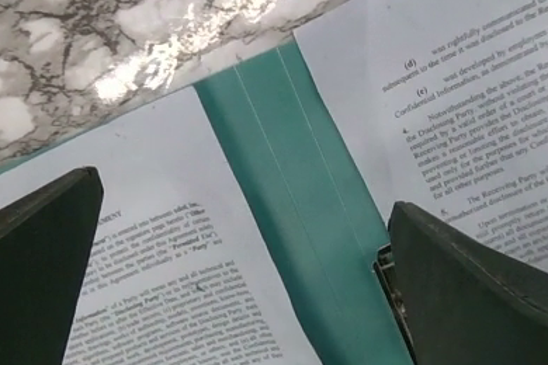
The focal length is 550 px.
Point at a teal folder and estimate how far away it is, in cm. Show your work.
Pixel: (319, 222)
Endpoints: (277, 264), (381, 218)
Span in the image = √((381 - 277)² + (264 - 218)²) = 114 px
Real span ≈ 5.5 cm
Depth = focal length · real span / span in the image = 550 · 5.5 / 114 = 26.5 cm
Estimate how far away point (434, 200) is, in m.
0.252
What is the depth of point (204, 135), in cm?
25.5
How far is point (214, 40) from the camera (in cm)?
24.3
